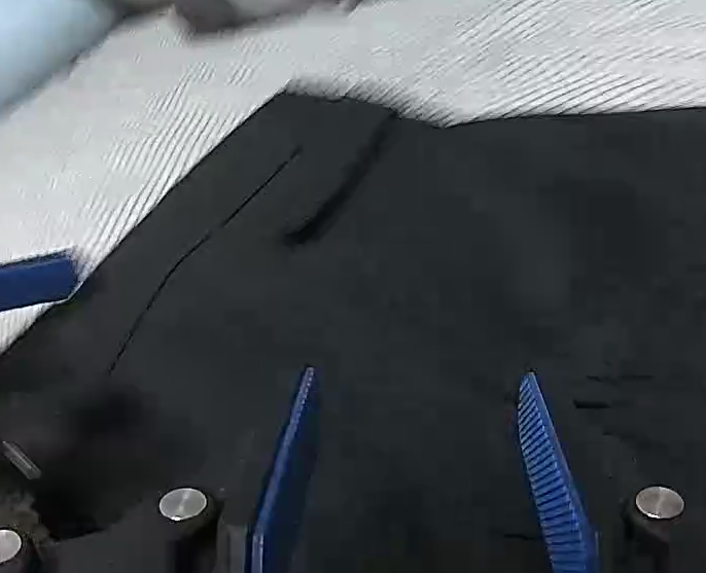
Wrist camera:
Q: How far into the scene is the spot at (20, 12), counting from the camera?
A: Along the camera's viewing axis, the spot at (20, 12) is 74.2 cm out.
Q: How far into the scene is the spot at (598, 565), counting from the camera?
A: Along the camera's viewing axis, the spot at (598, 565) is 6.9 cm out.
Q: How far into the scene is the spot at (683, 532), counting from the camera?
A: Along the camera's viewing axis, the spot at (683, 532) is 6.8 cm out.
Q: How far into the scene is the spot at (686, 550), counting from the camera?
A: Along the camera's viewing axis, the spot at (686, 550) is 6.5 cm out.
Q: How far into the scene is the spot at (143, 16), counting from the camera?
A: Along the camera's viewing axis, the spot at (143, 16) is 82.3 cm out.
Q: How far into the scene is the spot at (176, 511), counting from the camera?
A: Along the camera's viewing axis, the spot at (176, 511) is 7.9 cm out.
